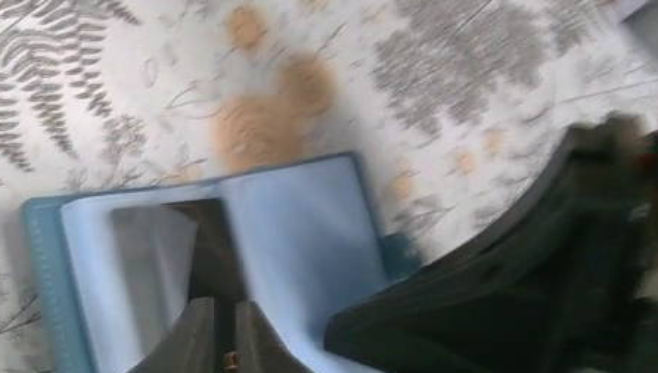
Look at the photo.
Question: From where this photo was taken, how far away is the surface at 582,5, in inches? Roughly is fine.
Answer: 18 in

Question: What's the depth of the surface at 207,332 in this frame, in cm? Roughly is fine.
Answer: 11 cm

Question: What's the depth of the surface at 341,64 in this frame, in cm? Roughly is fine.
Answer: 32 cm

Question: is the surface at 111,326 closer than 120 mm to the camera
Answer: nope

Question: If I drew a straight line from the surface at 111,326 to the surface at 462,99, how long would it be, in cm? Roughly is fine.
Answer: 23 cm

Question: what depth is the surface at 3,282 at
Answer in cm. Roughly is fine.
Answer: 21 cm

